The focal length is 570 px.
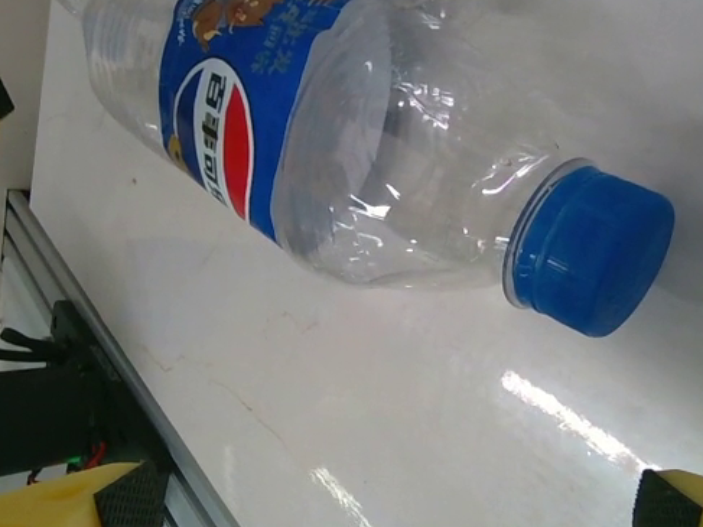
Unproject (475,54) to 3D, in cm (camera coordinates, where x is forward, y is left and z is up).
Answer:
(15.6, -3.4, 5.7)

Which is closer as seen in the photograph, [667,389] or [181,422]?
[667,389]

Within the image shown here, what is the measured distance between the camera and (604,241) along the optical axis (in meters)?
0.103

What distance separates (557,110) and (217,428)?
0.680 feet

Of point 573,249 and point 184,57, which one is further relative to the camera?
point 184,57

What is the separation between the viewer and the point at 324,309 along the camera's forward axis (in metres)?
0.207

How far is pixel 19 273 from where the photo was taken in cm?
55.7

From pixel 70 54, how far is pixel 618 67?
42.6cm

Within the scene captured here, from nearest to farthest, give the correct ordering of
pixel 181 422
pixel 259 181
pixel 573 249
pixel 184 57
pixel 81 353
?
pixel 573 249 < pixel 259 181 < pixel 184 57 < pixel 181 422 < pixel 81 353

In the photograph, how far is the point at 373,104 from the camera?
14.7 cm

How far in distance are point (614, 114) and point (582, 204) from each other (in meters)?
0.034

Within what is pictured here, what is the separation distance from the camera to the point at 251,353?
24.5cm

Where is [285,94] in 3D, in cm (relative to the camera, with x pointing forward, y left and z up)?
(14.8, 1.7, 4.3)

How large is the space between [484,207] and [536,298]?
0.107 feet

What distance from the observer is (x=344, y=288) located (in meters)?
0.199

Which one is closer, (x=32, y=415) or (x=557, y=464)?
(x=557, y=464)

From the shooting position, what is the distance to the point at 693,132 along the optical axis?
0.376ft

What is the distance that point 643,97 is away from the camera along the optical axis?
4.82 inches

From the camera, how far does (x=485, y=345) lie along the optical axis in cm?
15.3

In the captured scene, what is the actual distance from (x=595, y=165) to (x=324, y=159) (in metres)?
0.067

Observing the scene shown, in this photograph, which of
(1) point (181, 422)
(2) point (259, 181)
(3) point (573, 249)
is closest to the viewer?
(3) point (573, 249)

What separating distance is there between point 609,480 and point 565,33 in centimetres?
10.7

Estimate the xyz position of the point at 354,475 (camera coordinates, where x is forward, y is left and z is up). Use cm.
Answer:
(19.4, -0.1, -7.4)
